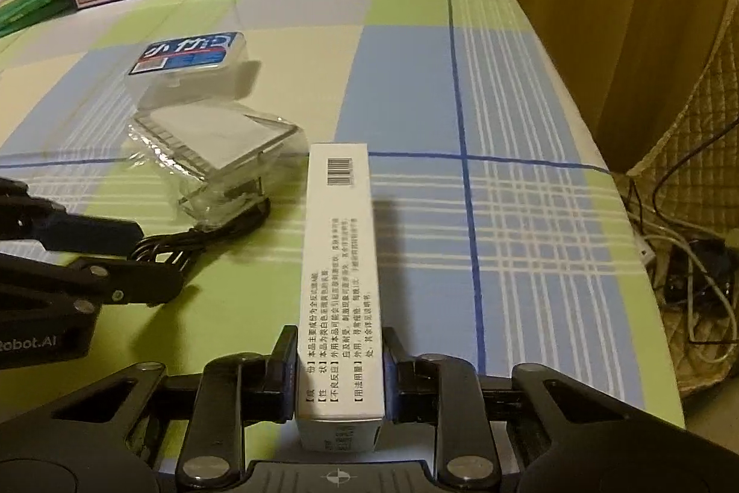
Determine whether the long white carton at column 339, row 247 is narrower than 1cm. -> nope
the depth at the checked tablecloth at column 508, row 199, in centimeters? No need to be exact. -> ~22cm
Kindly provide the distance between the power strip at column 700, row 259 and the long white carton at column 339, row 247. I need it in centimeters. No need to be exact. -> ~63cm
